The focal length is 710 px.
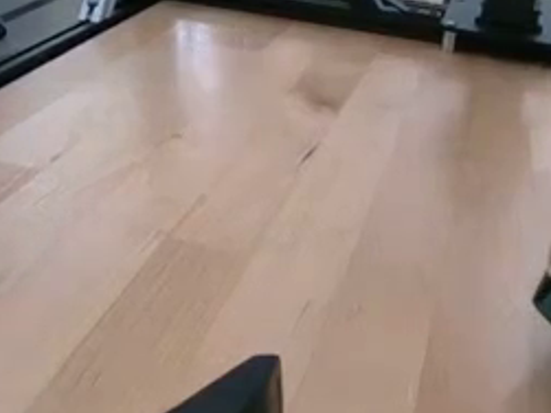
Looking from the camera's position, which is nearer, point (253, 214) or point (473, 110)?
point (253, 214)

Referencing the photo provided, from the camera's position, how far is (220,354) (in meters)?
0.295

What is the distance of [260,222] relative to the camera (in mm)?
387

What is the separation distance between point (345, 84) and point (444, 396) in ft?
1.121

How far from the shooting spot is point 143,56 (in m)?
0.604

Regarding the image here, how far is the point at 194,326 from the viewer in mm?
311

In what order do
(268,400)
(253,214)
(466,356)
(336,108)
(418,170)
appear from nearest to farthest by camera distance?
(268,400)
(466,356)
(253,214)
(418,170)
(336,108)

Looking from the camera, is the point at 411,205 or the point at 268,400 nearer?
the point at 268,400

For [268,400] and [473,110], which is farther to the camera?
[473,110]

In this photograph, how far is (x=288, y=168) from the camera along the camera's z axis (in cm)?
44.2

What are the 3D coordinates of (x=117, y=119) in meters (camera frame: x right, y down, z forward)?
(-0.101, -0.056, 0.495)

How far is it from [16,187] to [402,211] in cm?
21.2

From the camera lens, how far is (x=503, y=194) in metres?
0.425

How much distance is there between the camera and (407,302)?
0.328 meters

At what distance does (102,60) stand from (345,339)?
0.367 metres

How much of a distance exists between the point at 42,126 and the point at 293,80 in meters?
0.191

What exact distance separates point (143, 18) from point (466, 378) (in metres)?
0.511

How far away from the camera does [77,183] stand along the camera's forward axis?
416 millimetres

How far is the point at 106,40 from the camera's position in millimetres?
630

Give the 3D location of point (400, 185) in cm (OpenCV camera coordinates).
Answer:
(7.7, -1.3, 42.8)

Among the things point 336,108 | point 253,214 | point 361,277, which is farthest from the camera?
point 336,108

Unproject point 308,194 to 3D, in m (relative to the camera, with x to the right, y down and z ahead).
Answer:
(0.021, -0.007, 0.416)
